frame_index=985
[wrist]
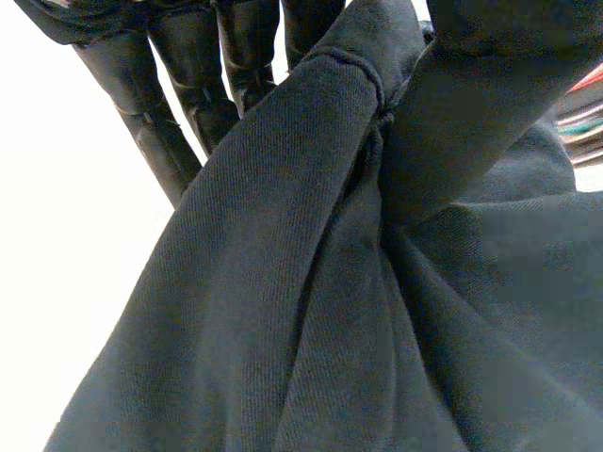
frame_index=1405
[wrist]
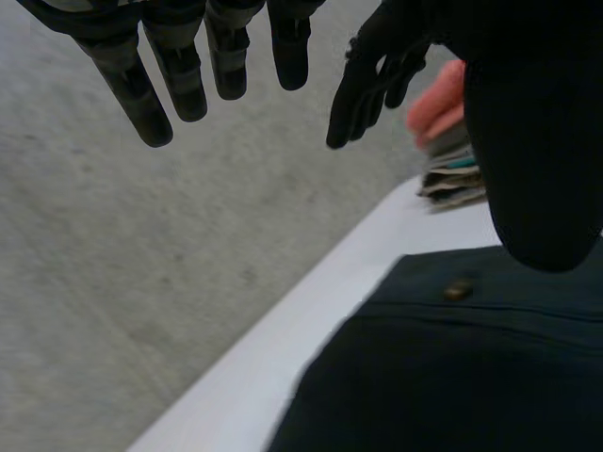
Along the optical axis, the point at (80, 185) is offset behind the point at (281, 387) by 0.146 meters.
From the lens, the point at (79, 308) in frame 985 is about 0.491 meters away.
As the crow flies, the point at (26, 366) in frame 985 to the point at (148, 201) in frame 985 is 0.259 meters.
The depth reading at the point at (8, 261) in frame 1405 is 0.474 meters.
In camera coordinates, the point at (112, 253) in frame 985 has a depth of 0.515 meters.
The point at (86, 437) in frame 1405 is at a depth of 0.482 meters.
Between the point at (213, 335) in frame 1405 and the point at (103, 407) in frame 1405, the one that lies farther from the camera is the point at (213, 335) in frame 1405.
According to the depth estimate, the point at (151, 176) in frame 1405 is 0.585 meters from the camera.
